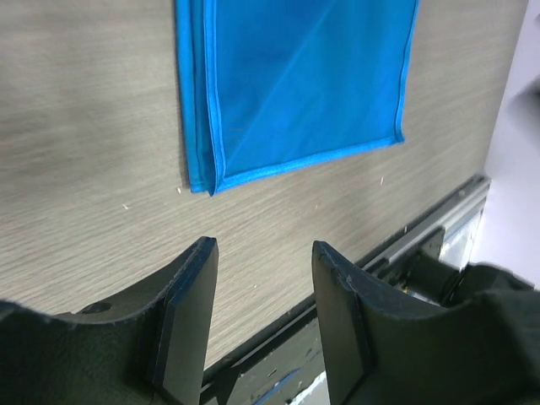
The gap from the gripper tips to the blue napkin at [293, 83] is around 144 millimetres.
